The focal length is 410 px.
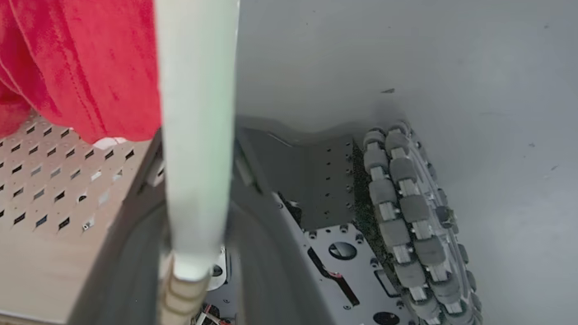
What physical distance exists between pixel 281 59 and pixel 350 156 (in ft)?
0.469

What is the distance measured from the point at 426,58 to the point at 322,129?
5.85 inches

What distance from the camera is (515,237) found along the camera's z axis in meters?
0.614

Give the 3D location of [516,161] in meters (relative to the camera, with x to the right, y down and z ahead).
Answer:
(0.256, -0.004, 0.538)

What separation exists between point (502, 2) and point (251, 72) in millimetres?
263

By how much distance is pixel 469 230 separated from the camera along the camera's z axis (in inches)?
24.40

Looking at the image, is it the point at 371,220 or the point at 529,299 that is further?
the point at 529,299

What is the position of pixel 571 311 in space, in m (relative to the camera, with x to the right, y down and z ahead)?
(0.388, 0.206, 0.688)

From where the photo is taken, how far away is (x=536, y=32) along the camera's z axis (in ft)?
1.432

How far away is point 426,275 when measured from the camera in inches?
15.86

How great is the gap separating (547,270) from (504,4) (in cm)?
39.0

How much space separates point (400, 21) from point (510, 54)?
0.112 metres

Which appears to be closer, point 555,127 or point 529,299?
point 555,127

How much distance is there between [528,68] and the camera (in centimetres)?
46.2

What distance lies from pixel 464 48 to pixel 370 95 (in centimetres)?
10.5

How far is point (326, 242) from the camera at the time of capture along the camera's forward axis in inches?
18.12

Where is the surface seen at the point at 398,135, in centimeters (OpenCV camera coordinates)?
(12.0, -3.2, 49.8)

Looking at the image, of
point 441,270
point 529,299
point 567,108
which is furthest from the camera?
point 529,299

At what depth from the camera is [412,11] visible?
0.435 meters

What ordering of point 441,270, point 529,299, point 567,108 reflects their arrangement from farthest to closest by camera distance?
point 529,299, point 567,108, point 441,270

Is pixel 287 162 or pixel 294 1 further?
pixel 287 162

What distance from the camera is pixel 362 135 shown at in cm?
54.5

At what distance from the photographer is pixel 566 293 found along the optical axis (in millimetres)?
665
